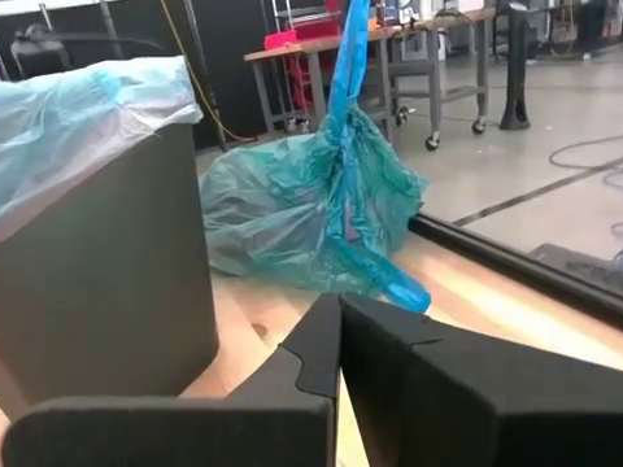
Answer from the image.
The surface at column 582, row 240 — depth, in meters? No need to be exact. around 1.93m
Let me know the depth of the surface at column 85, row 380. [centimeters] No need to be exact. around 27cm
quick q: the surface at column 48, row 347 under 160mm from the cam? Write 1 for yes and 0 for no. 0
